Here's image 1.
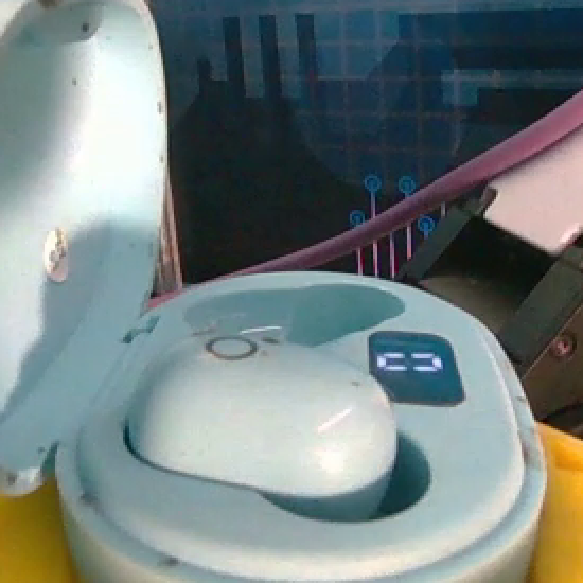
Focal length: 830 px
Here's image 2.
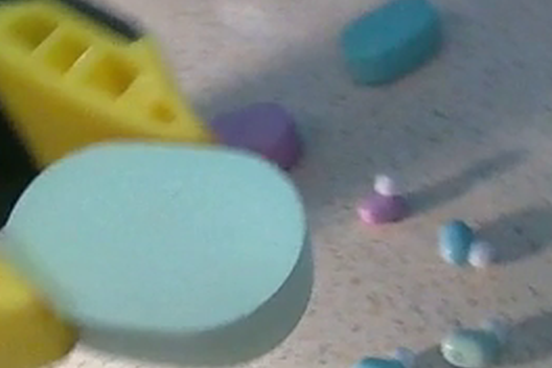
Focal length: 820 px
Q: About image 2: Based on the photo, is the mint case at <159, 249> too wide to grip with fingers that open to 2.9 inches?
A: No.
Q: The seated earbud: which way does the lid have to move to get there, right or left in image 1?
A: right
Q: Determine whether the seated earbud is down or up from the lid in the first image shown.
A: down
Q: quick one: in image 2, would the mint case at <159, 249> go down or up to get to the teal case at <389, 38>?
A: up
